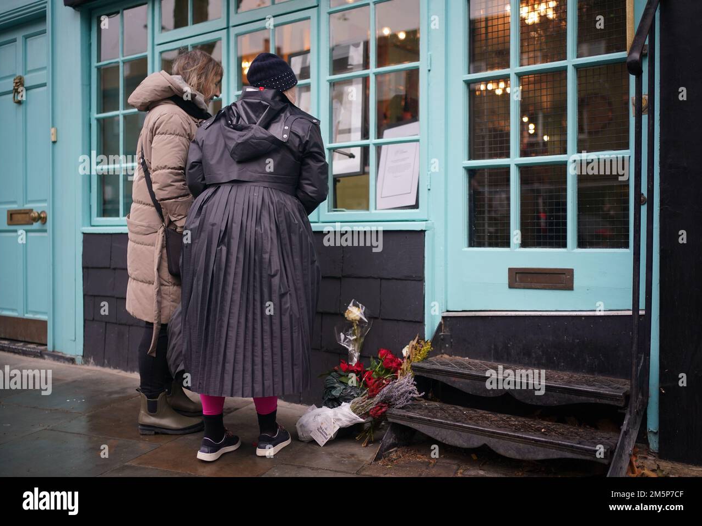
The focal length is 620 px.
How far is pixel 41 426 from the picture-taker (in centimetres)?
359

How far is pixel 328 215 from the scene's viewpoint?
154 inches

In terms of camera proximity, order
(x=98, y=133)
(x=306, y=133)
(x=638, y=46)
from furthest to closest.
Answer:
1. (x=98, y=133)
2. (x=306, y=133)
3. (x=638, y=46)

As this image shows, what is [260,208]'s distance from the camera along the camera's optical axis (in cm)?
285

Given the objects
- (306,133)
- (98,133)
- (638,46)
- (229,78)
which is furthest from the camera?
(98,133)

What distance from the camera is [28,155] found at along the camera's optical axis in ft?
18.1

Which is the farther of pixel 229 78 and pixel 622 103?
pixel 229 78

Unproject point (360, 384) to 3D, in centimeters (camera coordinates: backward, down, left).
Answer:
(-339, 67, -5)

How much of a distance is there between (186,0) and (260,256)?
2.83 m

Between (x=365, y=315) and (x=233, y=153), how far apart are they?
129 cm

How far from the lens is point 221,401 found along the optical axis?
299cm

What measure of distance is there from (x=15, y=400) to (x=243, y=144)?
103 inches

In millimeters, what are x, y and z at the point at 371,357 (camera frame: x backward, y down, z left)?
(-3548, 545, -121)

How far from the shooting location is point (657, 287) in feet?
9.40

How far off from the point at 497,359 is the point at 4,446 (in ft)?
8.69

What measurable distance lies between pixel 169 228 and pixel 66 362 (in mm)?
2537

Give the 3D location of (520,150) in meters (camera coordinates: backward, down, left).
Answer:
(-3.29, -0.60, -0.91)

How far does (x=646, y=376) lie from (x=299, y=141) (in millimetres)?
1936

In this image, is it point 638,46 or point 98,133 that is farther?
point 98,133

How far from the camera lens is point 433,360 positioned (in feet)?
10.9

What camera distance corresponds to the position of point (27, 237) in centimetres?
549

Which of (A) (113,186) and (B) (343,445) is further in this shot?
(A) (113,186)

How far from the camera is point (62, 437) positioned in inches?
133
